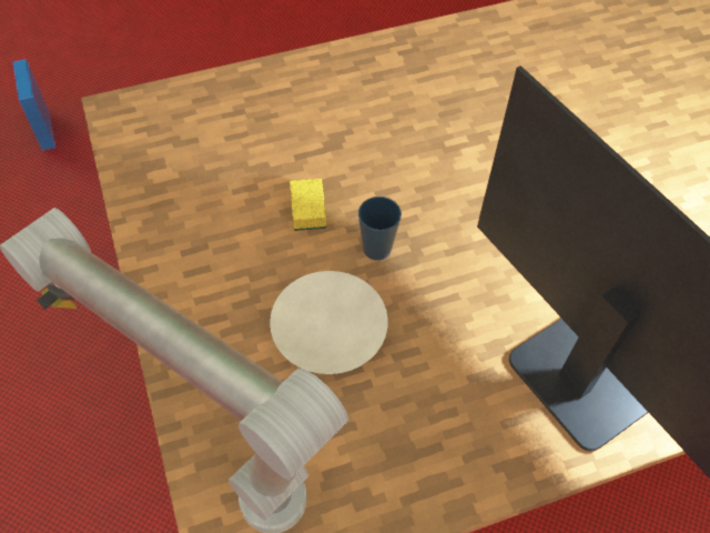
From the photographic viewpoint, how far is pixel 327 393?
0.829 meters

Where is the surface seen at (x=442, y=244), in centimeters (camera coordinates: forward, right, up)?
(153.3, 16.9, 4.2)

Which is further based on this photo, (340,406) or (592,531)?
(592,531)

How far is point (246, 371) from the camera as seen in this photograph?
0.867m

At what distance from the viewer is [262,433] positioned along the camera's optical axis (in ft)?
2.627

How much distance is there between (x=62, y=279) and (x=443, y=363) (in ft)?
2.195

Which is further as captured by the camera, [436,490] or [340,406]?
[436,490]

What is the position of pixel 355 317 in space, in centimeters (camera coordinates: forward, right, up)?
(143.8, 0.1, -9.2)

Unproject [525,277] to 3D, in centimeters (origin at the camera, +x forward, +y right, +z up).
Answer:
(136.5, 29.5, -1.8)

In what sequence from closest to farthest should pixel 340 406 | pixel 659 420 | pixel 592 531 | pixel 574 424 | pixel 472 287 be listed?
pixel 340 406 < pixel 659 420 < pixel 574 424 < pixel 472 287 < pixel 592 531

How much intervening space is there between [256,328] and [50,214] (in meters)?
0.460

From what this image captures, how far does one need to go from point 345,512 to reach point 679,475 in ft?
3.526

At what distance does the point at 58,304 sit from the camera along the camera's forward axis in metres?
1.231

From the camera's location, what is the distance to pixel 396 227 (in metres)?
1.426

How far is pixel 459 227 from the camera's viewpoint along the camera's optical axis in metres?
1.557

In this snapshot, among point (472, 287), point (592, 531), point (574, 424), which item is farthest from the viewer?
point (592, 531)

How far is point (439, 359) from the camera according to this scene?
4.588 feet

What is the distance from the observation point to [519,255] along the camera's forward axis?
1.347m

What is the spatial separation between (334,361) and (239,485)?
12.79 inches

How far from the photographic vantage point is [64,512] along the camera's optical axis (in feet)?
6.123

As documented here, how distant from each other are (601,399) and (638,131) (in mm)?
655

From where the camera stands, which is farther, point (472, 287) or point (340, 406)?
point (472, 287)

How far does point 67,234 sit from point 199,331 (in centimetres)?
28.1
